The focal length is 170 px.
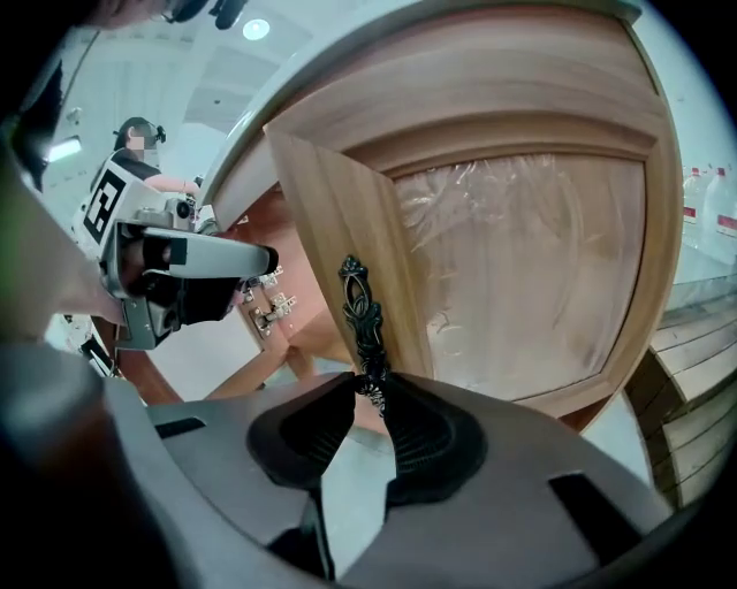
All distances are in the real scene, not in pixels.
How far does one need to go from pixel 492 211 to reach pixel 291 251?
408mm

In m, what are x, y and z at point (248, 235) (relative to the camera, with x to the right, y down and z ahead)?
(-0.240, -0.114, 0.295)

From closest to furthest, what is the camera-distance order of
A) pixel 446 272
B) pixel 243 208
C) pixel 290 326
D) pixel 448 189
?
pixel 448 189, pixel 446 272, pixel 243 208, pixel 290 326

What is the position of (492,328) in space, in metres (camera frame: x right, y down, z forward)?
(0.104, 0.030, 0.127)

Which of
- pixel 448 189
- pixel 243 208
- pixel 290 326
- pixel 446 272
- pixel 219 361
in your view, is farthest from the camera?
pixel 290 326

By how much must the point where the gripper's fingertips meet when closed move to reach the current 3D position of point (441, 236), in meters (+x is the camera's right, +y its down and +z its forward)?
(0.059, -0.093, 0.010)

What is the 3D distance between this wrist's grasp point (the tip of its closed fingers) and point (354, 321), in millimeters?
35

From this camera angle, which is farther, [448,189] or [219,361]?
[219,361]

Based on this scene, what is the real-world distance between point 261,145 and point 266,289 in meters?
0.264

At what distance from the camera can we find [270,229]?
1.112 ft

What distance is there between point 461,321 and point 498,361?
0.060 metres

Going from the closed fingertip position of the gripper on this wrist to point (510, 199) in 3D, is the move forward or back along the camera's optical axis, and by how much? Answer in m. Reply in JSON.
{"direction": "back", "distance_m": 0.021}

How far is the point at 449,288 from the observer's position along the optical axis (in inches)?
5.09

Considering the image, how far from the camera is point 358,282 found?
101mm

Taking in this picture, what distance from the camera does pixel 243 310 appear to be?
0.280 metres

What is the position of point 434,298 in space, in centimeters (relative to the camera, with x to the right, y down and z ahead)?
(5.4, 0.5, 13.8)

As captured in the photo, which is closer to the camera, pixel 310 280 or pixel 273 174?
pixel 273 174

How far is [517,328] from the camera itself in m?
0.118

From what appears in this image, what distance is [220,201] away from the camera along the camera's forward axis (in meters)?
0.211

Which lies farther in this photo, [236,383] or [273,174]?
[236,383]

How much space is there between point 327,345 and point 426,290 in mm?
261

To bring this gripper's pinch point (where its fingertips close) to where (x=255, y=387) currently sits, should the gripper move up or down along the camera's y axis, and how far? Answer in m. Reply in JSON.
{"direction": "down", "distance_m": 0.133}

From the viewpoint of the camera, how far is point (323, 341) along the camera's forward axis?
353 millimetres

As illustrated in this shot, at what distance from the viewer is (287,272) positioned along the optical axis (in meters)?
0.382

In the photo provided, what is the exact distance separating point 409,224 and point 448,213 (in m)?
0.029

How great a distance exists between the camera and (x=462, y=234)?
10.9cm

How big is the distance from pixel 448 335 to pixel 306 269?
391mm
